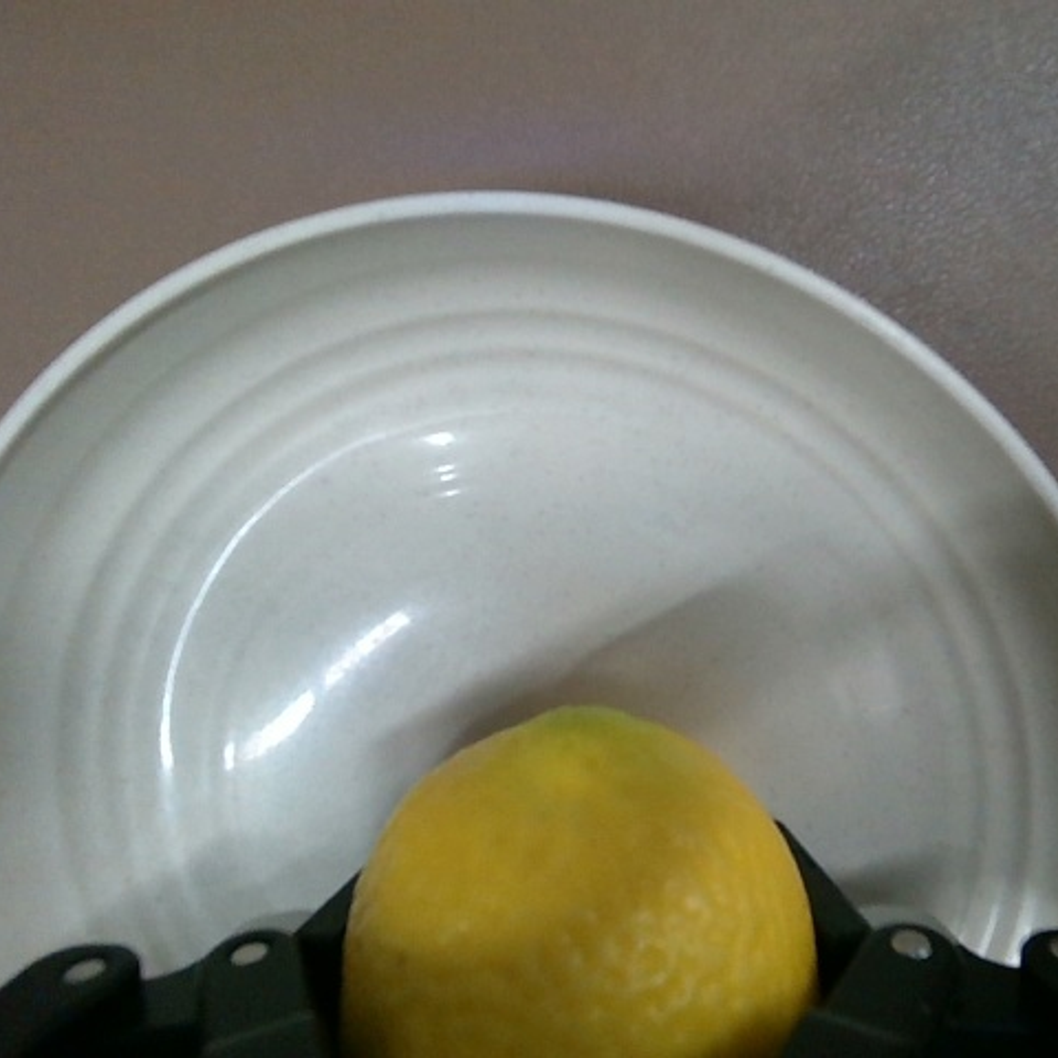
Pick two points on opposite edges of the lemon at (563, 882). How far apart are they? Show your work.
Physical size ≈ 5.6 cm
Edge pixels: (360, 882), (801, 882)
Size in pixels = 801 - 360 = 441 px
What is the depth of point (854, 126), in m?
0.13
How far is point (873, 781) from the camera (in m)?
0.14
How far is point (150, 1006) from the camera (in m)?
0.10
